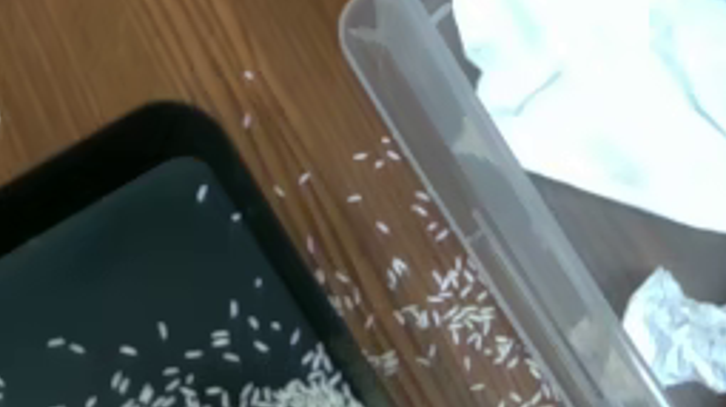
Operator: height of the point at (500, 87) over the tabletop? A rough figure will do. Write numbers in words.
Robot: Two centimetres
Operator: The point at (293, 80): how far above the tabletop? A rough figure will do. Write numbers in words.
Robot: Zero centimetres
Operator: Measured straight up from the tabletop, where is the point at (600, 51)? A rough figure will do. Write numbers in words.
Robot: Two centimetres
